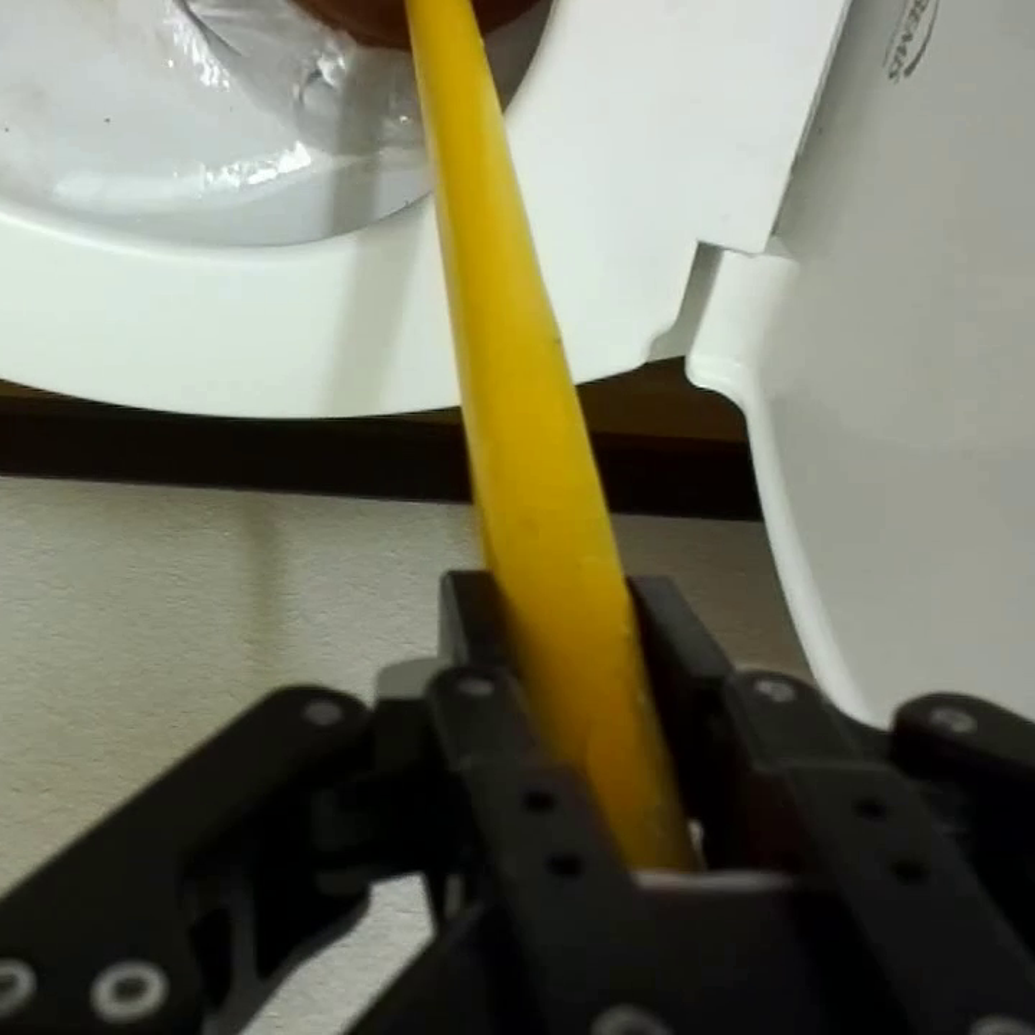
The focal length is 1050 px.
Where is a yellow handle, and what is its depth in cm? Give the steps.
Pixel: (548, 541)
Opposite edges: (469, 453), (583, 424)
Apparent size = √((583 − 469)² + (453 − 424)²) = 118 px
True size ≈ 1.9 cm
Depth = focal length × true size / apparent size = 1050 × 1.9 / 118 = 16.9 cm
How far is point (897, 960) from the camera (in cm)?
7.6
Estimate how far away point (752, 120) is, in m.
0.345
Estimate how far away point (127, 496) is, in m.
0.846
